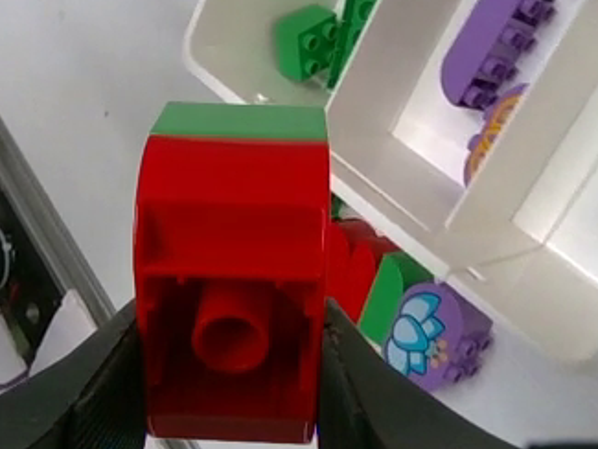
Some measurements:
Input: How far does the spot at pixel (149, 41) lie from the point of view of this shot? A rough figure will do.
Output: Close to 22 in.
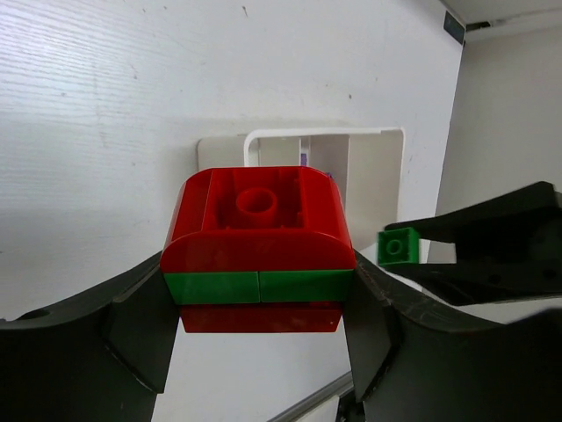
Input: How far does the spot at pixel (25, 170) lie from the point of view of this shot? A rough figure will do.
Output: Close to 10 in.
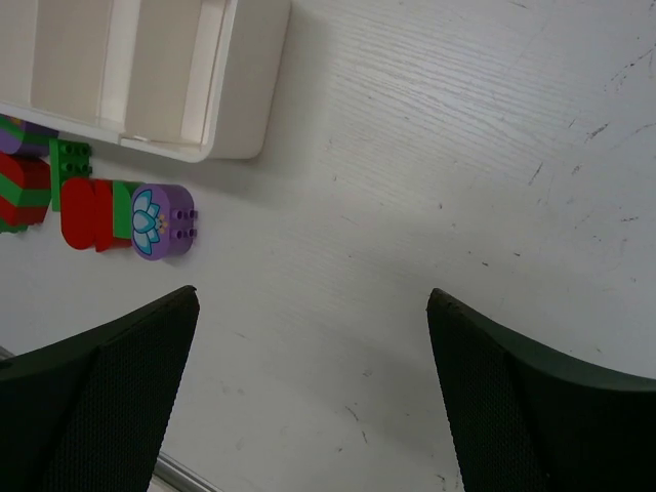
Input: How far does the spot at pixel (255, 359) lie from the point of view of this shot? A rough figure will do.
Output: Close to 14 in.
